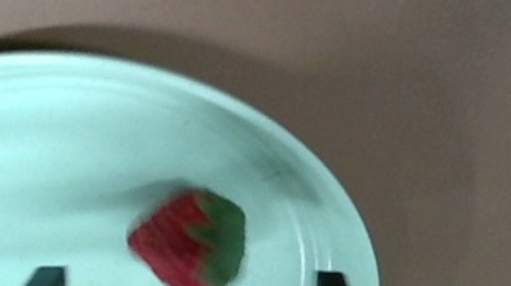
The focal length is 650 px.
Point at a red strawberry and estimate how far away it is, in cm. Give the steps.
Pixel: (188, 240)
Endpoints: (158, 277), (235, 205)
Span in the image = sqrt((235 - 158)^2 + (277 - 205)^2) = 105 px
Actual span: about 3.1 cm
Distance = focal length * actual span / span in the image = 650 * 3.1 / 105 = 19.2 cm
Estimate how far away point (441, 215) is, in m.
0.227
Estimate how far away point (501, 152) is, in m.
0.217
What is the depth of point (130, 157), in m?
0.200
